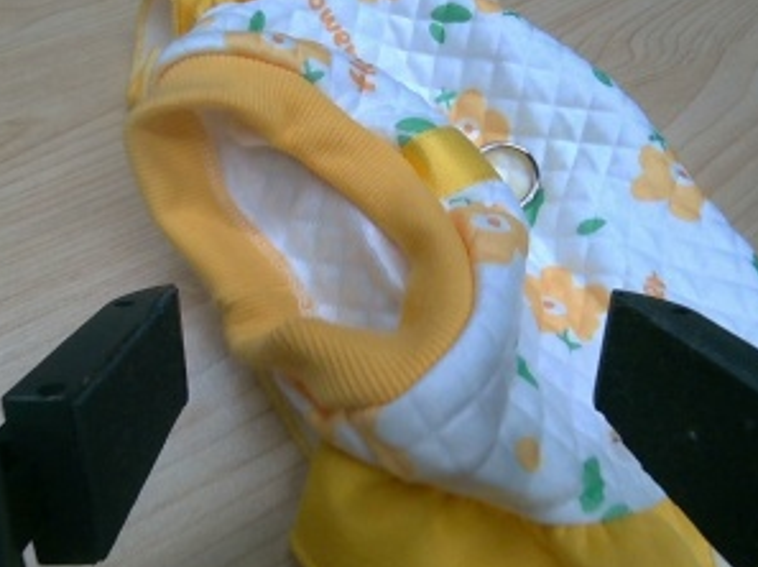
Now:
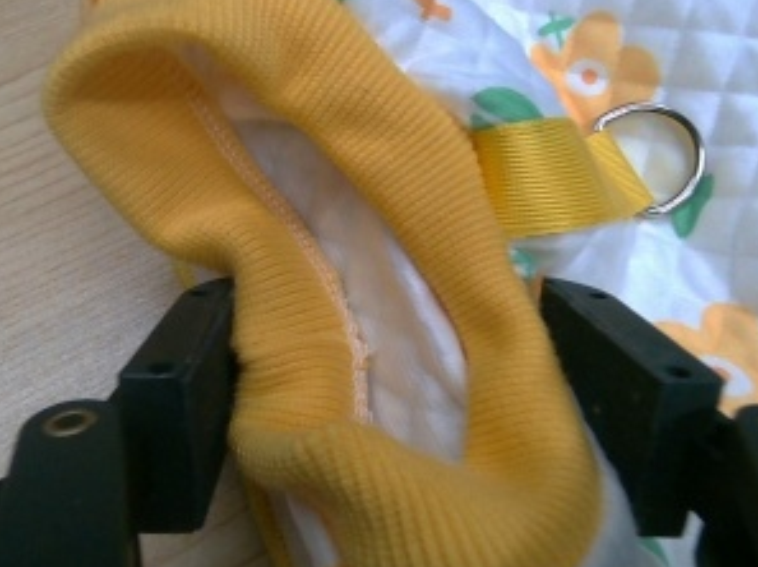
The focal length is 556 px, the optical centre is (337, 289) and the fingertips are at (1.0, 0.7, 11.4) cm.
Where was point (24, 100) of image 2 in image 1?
[88, 139]
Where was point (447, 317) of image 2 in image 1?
[397, 249]
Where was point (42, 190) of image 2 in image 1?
[104, 197]
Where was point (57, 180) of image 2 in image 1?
[114, 190]
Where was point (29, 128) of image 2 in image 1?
[93, 157]
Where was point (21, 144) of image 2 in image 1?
[88, 167]
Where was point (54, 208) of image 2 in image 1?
[113, 208]
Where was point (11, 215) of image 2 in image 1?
[84, 213]
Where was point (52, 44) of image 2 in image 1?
[106, 102]
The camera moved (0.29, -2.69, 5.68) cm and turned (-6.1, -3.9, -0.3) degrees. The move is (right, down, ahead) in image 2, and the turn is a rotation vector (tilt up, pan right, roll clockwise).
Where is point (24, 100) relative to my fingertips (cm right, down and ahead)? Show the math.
Match in image 1: (88, 139)
Lens distortion: small
With the camera's turn undone = (88, 139) rotated by (6.1, 3.9, 0.3) degrees = (125, 77)
Parallax in x = 125 - 24 = 101 px
Pixels from centre = 125 - 337 = -212 px
Depth = (focal length * move right - pixels from centre * move ahead) / parallax = (556 * 0.29 - (-212) * 5.68) / 101 = (161.24 - (-1204.16)) / 101 = 1365.4 / 101 = 13.5 cm
Right of the camera = (x - centre x) * depth / focal length = (24 - 337) * 13.5 / 556 = -7.6 cm
Down from the camera = (y - centre y) * depth / focal length = (100 - 289) * 13.5 / 556 = -4.6 cm
Offset = (right, down, depth) - fingertips = (-7.6, -4.6, 13.5) - (1.0, 0.7, 11.4) = (-8.6, -5.3, 2.1) cm
Would closing now pinch that exact spot? no
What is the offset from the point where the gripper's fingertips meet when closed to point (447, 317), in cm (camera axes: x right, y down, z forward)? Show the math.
Match in image 1: (397, 249)
Lens distortion: small
With the camera's turn undone = (397, 249) rotated by (6.1, 3.9, 0.3) degrees = (437, 189)
Parallax in y = 189 - 317 = -128 px
Pixels from centre = 189 - 289 = -100 px
Depth = (focal length * move down - pixels from centre * move ahead) / parallax = (556 * (-2.69) - (-100) * 5.68) / (-128) = (-1495.64 - (-568)) / (-128) = -927.64 / (-128) = 7.2 cm
Right of the camera = (x - centre x) * depth / focal length = (447 - 337) * 7.2 / 556 = 1.4 cm
Down from the camera = (y - centre y) * depth / focal length = (317 - 289) * 7.2 / 556 = 0.4 cm
Offset = (right, down, depth) - fingertips = (1.4, 0.4, 7.2) - (1.0, 0.7, 11.4) = (0.4, -0.3, -4.2) cm
Would closing now pinch that exact spot? maybe
